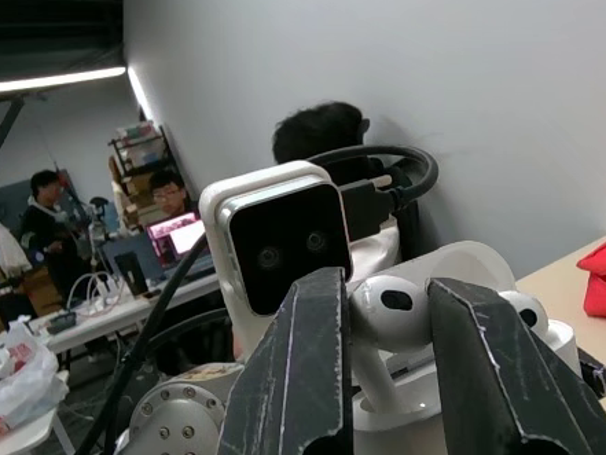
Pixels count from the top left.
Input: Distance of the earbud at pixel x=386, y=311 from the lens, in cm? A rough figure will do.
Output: 10
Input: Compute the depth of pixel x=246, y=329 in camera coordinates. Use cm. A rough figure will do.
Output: 19
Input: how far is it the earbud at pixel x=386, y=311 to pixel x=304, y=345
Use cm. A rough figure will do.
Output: 3
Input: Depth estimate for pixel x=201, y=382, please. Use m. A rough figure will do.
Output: 0.25
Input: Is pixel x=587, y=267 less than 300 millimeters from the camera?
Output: no
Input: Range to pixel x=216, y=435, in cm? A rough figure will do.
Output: 24
